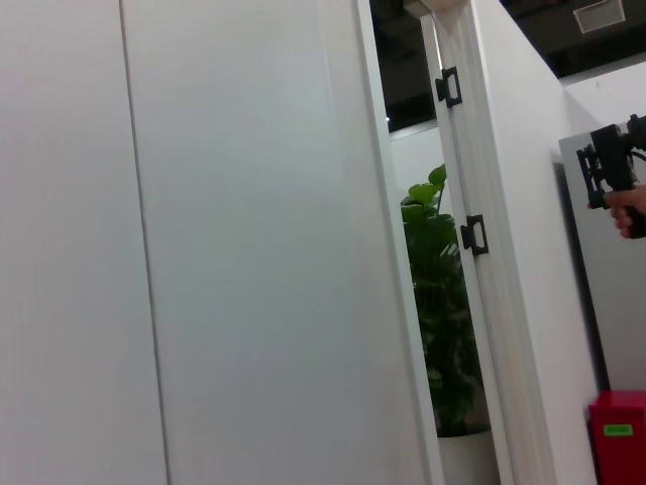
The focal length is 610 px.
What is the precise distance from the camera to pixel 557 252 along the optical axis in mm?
2355

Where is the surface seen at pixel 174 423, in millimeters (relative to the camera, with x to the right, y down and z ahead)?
(-143, 165, 565)

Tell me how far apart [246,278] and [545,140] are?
2105mm

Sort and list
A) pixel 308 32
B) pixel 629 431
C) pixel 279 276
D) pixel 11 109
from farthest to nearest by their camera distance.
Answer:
pixel 629 431 → pixel 308 32 → pixel 279 276 → pixel 11 109

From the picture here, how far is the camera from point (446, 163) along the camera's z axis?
6.208ft

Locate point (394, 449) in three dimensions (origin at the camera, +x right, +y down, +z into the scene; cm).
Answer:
(10.3, 32.9, 98.4)

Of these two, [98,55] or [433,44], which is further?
[433,44]

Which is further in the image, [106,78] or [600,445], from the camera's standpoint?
[600,445]

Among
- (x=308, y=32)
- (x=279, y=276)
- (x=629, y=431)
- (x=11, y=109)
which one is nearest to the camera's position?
(x=11, y=109)

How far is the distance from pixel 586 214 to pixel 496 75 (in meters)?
1.015

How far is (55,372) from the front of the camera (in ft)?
1.521

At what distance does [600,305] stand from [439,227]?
762 mm

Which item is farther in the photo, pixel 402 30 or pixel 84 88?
pixel 402 30

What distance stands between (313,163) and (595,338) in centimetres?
226.9

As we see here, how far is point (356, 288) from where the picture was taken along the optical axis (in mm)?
948

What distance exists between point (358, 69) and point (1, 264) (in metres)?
0.773

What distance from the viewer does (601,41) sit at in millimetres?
5269

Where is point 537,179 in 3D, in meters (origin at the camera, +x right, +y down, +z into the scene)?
(0.760, -0.237, 2.253)

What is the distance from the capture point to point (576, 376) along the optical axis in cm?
229.2

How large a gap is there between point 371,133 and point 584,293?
6.520 ft

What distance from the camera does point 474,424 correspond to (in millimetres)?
2665

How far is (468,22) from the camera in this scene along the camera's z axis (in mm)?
1851

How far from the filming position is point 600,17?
5044mm
